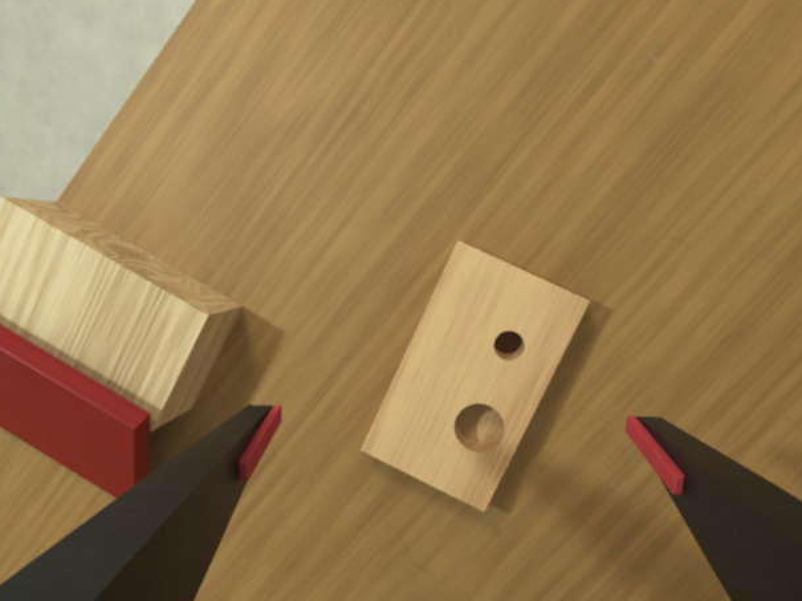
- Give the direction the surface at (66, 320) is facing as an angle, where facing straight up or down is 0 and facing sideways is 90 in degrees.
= 0
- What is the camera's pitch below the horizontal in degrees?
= 80
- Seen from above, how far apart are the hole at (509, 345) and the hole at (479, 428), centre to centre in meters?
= 0.04
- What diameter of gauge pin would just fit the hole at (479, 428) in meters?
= 0.02
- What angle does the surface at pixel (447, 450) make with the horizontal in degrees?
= 0
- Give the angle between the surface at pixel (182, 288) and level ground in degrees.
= 90
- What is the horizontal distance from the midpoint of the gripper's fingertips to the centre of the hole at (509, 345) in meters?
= 0.02
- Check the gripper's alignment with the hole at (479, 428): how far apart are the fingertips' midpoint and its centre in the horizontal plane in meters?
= 0.03
